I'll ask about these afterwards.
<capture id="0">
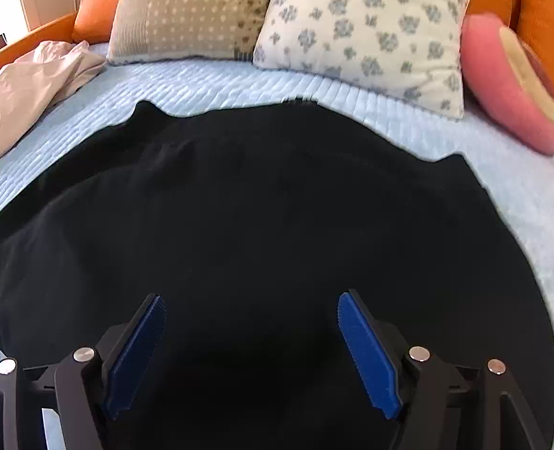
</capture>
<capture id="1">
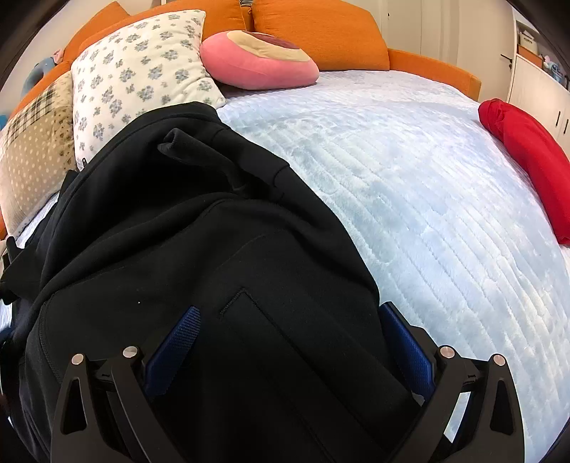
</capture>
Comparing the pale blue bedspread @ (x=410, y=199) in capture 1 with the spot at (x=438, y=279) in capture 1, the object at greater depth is the pale blue bedspread @ (x=410, y=199) in capture 1.
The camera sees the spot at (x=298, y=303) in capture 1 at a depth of 3.9 in.
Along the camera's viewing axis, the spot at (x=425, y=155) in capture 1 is 7.8 in out.
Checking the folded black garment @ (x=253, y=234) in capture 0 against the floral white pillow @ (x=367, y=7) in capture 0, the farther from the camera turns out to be the floral white pillow.
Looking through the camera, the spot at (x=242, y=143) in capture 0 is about 11.7 in away.
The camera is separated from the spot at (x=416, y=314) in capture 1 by 4.1 in.
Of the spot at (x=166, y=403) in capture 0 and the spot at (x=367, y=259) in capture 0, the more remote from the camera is the spot at (x=367, y=259) in capture 0.
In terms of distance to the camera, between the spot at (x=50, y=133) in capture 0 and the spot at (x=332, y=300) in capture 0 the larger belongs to the spot at (x=50, y=133) in capture 0.
